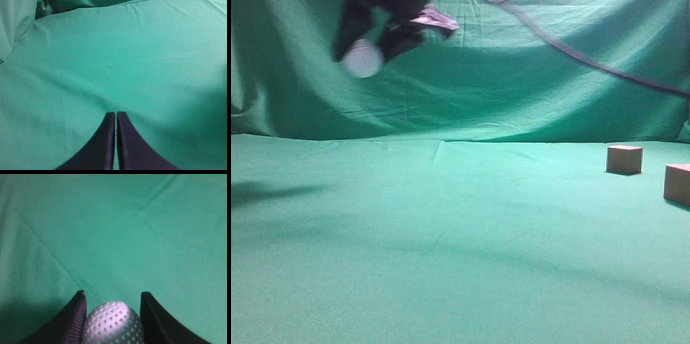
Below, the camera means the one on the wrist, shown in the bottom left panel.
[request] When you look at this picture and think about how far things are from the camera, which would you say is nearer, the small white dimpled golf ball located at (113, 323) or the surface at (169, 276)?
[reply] the small white dimpled golf ball located at (113, 323)
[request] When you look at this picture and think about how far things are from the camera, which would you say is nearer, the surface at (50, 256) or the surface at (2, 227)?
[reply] the surface at (50, 256)
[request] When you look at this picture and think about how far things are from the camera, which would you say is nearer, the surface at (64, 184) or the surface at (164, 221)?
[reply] the surface at (164, 221)
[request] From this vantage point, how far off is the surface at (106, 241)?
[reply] 31.9cm
